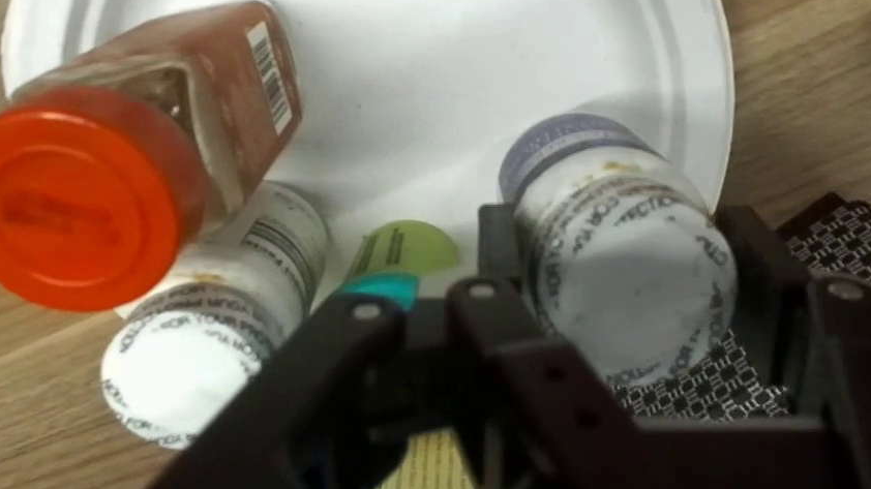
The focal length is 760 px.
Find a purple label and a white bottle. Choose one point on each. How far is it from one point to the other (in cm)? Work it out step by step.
Purple label: at (566, 134), depth ≈ 18.7 cm
White bottle: at (226, 307), depth ≈ 18.6 cm
Offset across the image ≈ 9.4 cm
Depth offset = 18.7 − 18.6 = 0.1 cm
Total distance = √(offset across the image² + depth offset²) = √(9.4² + 0.1²) = 9.4 cm
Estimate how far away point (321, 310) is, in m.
0.118
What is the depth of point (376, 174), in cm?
25.6
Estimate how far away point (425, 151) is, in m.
0.253
